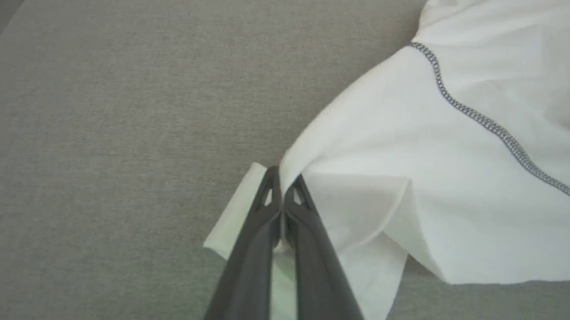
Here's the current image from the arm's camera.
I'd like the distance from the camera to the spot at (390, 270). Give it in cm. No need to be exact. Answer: 15 cm
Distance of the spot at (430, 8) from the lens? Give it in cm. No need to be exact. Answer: 22 cm
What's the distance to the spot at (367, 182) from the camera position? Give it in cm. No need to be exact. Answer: 15 cm
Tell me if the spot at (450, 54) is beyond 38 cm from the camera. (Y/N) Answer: N
